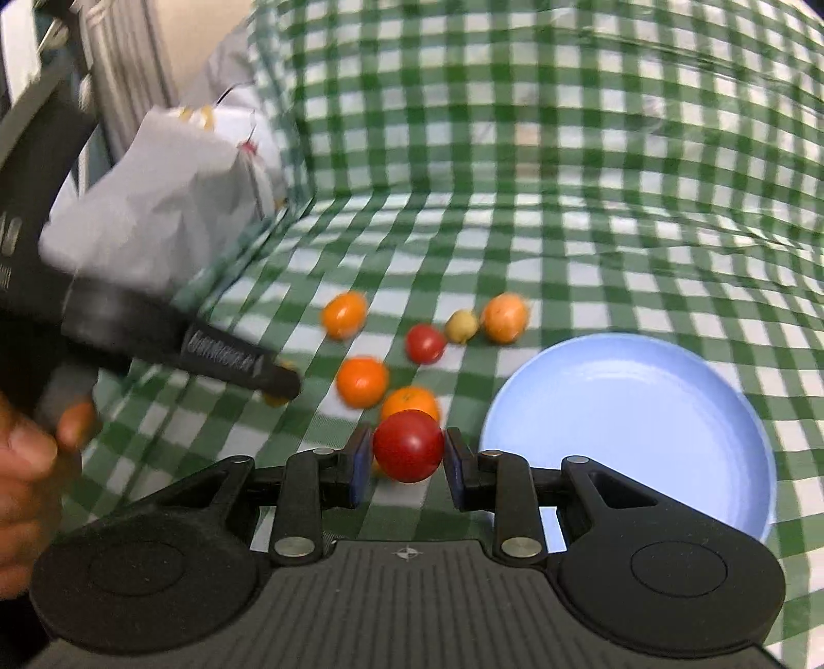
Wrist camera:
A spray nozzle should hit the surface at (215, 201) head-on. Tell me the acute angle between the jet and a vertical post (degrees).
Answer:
84
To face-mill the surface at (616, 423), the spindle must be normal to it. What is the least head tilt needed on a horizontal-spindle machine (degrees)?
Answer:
84
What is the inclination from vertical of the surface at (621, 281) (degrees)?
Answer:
90
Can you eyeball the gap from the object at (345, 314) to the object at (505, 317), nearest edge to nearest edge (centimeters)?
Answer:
9.8
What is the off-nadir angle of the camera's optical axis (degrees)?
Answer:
48
